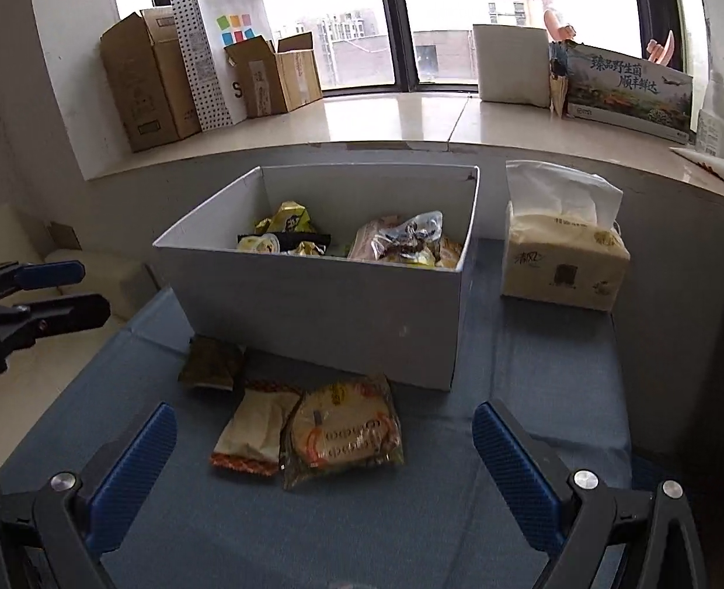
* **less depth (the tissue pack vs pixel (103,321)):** pixel (103,321)
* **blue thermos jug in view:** no
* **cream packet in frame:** yes
